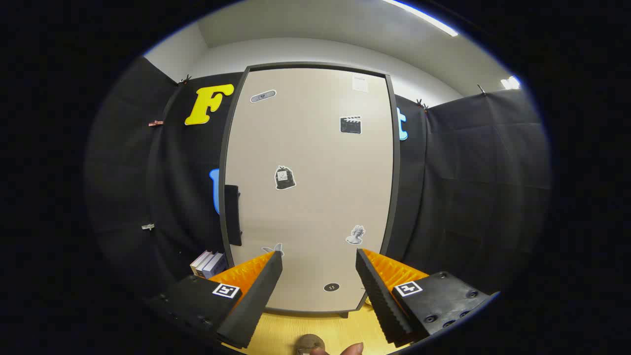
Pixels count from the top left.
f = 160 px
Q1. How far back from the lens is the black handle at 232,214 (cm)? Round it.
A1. 28 cm.

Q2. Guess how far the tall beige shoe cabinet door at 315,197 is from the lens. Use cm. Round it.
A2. 29 cm.

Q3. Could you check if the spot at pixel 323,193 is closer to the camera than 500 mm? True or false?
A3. True.

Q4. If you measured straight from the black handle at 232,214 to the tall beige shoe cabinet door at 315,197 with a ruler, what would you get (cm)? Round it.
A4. 17 cm.

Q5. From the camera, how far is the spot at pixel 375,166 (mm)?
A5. 303 mm.

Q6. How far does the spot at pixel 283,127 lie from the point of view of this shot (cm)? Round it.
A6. 29 cm.

